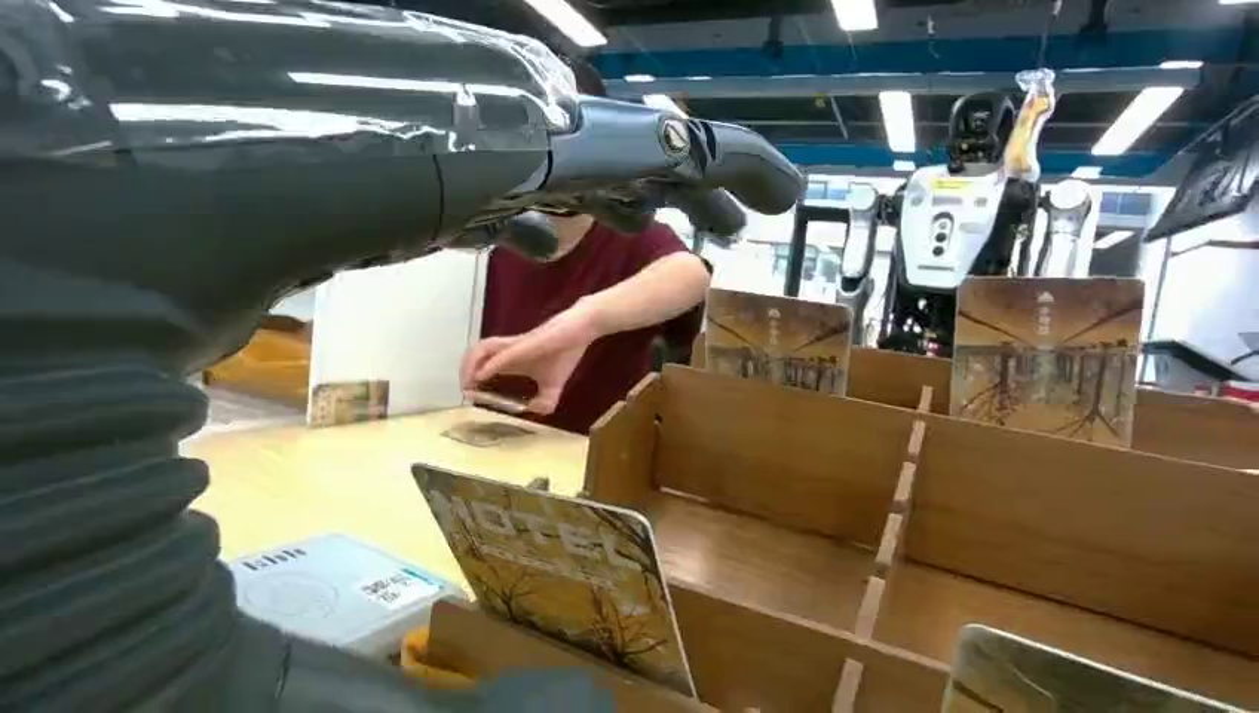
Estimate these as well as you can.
What is the longest dimension of the card at column 780, row 337?
1. 30 millimetres
2. 51 millimetres
2

Please tell me the depth of the card at column 780, row 337 as seen from the camera.
1. 223 millimetres
2. 318 millimetres
3. 452 millimetres
1

I'm curious how wide the card at column 780, row 337 is.
1. 56 millimetres
2. 31 millimetres
3. 100 millimetres
4. 181 millimetres
2

